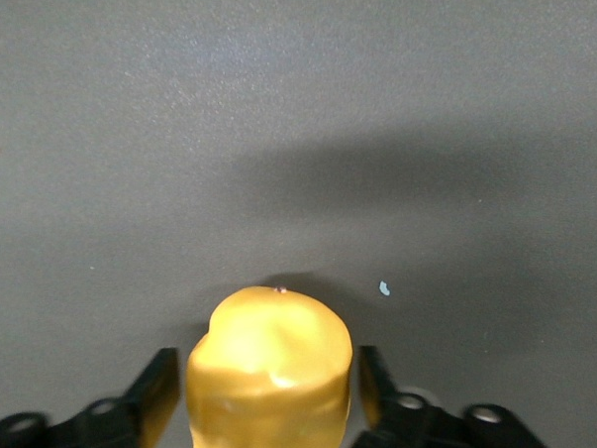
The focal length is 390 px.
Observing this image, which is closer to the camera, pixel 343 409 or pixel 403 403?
pixel 403 403

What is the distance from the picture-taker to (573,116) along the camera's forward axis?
140 millimetres

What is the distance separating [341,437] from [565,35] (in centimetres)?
16.1

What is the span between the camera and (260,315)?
127 mm

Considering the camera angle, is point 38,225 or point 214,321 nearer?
point 214,321

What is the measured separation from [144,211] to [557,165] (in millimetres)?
164

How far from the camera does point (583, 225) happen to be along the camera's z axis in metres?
0.15

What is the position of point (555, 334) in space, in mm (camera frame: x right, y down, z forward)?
(108, 46, 160)

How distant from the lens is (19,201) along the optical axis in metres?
0.16

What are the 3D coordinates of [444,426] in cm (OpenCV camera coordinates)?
(4.1, 5.6, 10.5)

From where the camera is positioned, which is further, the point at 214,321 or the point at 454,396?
the point at 454,396

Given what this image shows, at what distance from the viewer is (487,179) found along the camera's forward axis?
14.8 cm

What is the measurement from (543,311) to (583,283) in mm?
19

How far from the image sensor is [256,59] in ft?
0.47

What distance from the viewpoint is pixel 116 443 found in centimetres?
8.6

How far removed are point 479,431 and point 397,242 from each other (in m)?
0.07

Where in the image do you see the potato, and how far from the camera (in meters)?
[271, 373], 0.117 meters

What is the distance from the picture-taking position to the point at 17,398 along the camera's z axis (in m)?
0.19
